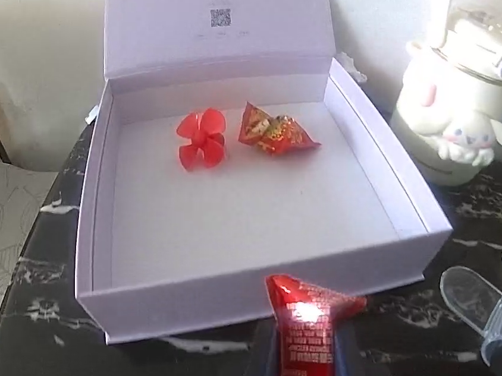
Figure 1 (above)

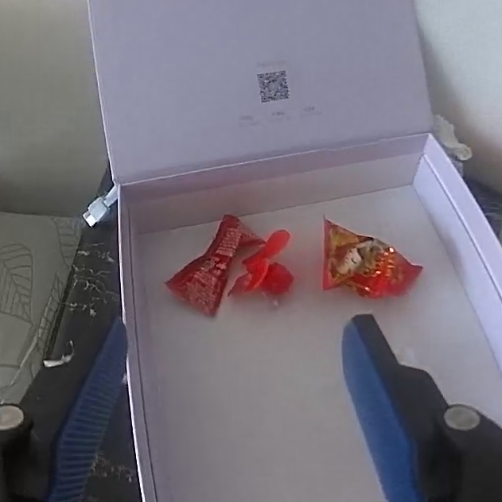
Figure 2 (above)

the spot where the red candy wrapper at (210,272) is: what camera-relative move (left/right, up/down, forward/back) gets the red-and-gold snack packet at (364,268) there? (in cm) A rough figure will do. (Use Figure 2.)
10 cm left, 0 cm down and 2 cm forward
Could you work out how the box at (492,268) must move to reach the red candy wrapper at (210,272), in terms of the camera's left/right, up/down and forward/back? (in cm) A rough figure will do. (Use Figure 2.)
18 cm left, 0 cm down and 4 cm forward
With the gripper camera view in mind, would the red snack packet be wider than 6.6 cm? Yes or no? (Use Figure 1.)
No
